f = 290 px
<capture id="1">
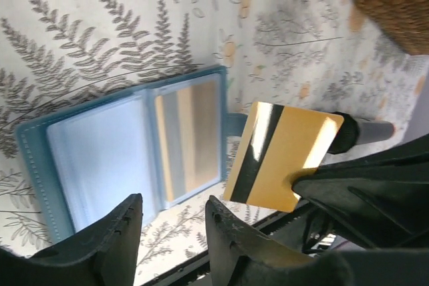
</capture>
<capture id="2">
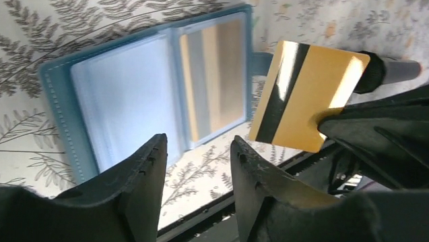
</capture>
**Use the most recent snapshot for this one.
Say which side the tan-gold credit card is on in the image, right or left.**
right

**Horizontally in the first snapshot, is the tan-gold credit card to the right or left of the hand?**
right

